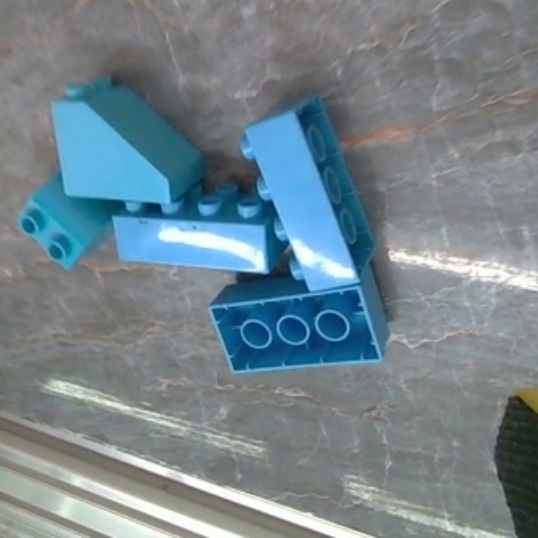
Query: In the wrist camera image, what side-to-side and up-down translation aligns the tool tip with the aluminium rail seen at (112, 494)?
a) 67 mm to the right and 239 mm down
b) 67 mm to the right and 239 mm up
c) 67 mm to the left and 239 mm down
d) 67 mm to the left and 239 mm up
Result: c
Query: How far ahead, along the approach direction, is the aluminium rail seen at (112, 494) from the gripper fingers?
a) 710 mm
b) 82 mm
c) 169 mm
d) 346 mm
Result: c
